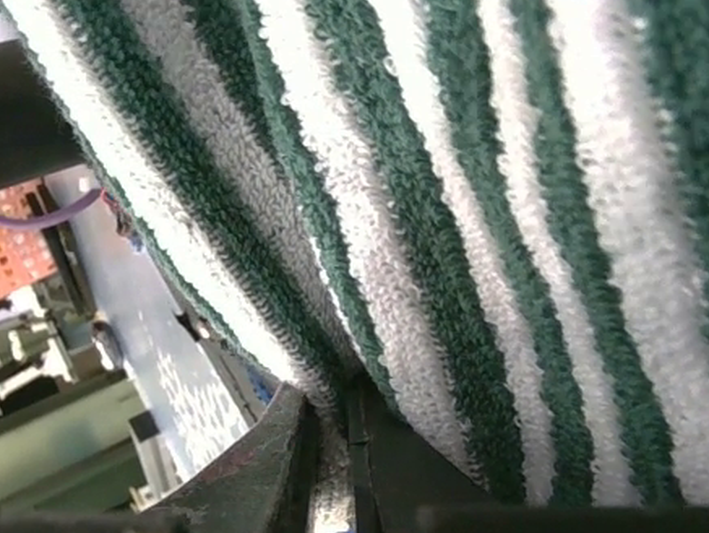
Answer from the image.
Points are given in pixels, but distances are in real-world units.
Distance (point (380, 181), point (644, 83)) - 4 cm
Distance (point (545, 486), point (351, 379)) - 4 cm
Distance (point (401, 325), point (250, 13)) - 5 cm
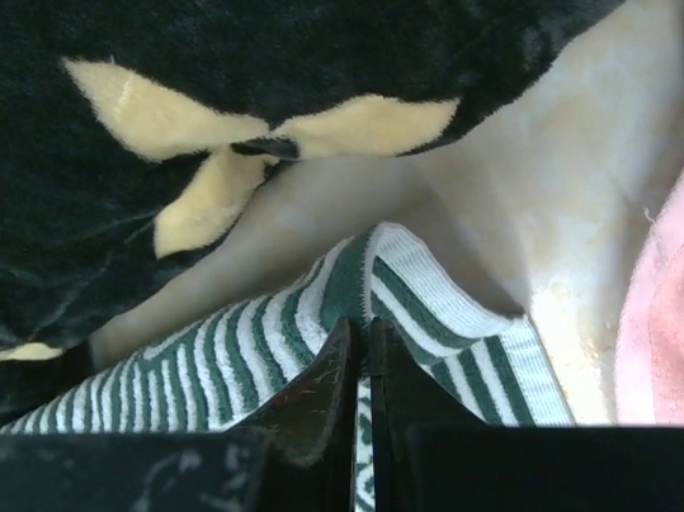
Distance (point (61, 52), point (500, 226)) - 19 cm
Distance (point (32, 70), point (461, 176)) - 18 cm
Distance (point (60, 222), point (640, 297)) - 23 cm
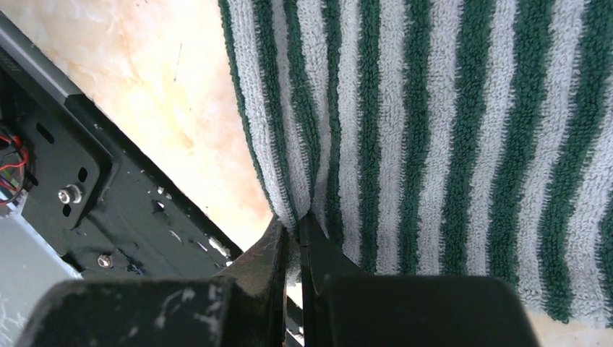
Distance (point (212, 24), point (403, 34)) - 9 cm
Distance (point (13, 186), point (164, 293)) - 27 cm
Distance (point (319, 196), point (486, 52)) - 8 cm
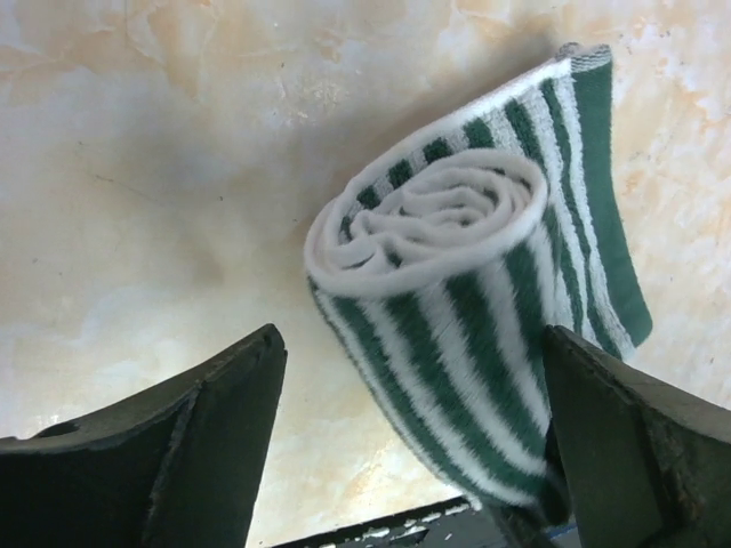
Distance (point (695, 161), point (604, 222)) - 11 cm
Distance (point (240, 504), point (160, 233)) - 8 cm
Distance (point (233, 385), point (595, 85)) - 17 cm
